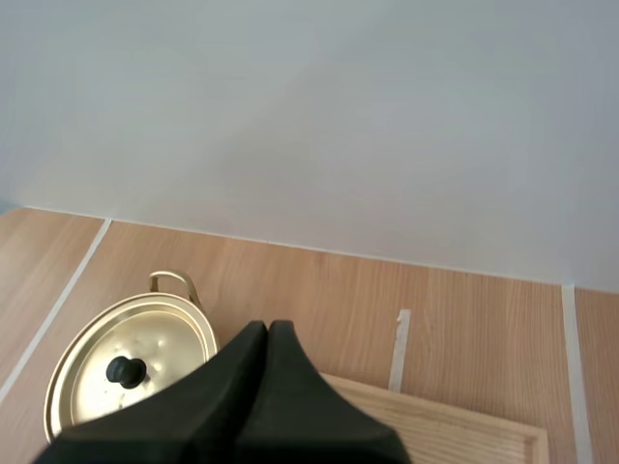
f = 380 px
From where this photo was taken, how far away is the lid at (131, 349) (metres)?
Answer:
Depth: 0.367 metres.
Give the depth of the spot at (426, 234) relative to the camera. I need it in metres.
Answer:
Approximately 0.387 metres.
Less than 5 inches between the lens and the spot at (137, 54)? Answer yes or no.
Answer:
No.
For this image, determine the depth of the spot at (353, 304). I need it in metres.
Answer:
0.431 metres, roughly.
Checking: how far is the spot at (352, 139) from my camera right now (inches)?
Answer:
It's 11.7 inches away.
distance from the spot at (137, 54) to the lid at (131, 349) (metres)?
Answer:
The distance is about 0.268 metres.
